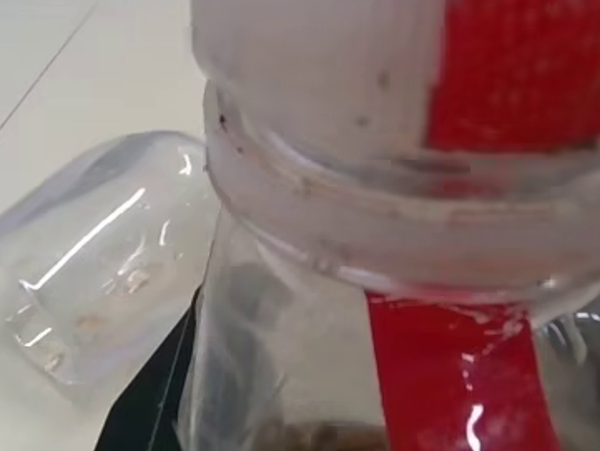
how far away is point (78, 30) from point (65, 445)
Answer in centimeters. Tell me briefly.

Point (65, 445) and point (78, 30) sit about 31.9cm from each other.

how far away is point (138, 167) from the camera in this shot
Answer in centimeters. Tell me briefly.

Looking through the camera, point (138, 167) is about 21.8cm away.

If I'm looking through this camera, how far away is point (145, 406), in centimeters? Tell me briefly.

The estimated depth of point (145, 406) from the camera is 7.1cm.

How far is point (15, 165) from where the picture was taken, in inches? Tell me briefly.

Measured from the camera, point (15, 165) is 13.3in away.

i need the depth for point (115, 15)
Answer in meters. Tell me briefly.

The depth of point (115, 15) is 0.465m.

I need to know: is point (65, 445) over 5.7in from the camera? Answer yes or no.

yes

